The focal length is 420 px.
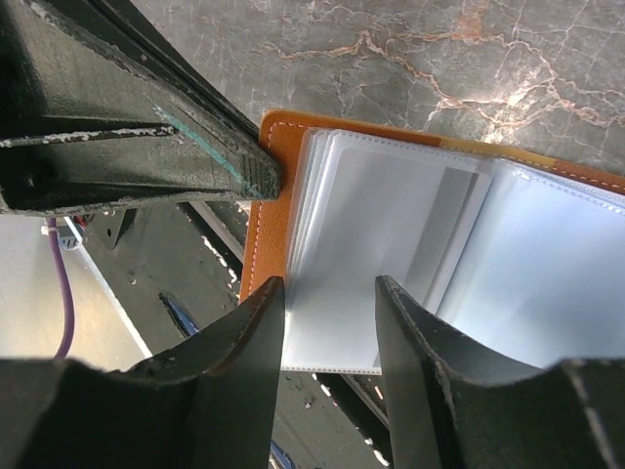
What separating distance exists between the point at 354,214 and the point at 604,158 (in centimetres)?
8.2

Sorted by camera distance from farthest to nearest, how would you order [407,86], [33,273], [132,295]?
1. [33,273]
2. [132,295]
3. [407,86]

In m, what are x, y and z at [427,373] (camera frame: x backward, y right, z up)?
(-0.067, 0.019, -0.022)

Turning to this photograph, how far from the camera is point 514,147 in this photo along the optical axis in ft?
0.481

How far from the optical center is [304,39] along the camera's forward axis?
0.655 ft

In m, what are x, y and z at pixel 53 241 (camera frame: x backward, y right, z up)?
(-0.397, -0.237, -0.007)

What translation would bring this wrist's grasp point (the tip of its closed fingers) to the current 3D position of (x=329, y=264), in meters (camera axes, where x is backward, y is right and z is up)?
(0.005, -0.001, 0.008)

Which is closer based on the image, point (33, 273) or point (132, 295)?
point (132, 295)

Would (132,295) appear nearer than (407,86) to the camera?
No

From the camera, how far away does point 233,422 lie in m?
0.071

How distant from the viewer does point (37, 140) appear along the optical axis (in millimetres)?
119

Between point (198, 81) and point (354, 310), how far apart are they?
0.092 metres

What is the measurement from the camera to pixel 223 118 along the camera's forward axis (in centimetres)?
12.5

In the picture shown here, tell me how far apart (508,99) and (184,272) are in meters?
0.218

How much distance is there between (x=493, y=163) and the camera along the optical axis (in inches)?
5.44

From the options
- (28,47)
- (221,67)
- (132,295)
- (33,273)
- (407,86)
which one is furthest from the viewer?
(33,273)

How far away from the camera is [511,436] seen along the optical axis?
0.141 ft

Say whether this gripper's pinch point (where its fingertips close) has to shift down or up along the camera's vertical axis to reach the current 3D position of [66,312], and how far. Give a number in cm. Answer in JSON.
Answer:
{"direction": "down", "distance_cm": 4.6}

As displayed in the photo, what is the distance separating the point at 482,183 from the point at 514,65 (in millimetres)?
44

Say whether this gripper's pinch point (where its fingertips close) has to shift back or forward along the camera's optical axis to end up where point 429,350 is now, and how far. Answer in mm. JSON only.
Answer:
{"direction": "back", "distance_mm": 69}

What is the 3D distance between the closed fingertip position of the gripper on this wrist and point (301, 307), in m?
0.013

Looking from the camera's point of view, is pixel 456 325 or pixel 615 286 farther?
pixel 456 325

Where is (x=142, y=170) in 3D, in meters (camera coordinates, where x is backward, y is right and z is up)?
(-0.133, -0.052, 0.020)

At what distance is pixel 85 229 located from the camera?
1.189ft

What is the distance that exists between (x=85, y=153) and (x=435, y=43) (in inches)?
5.10

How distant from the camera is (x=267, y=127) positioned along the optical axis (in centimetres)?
13.1

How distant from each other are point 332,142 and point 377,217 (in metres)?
0.030
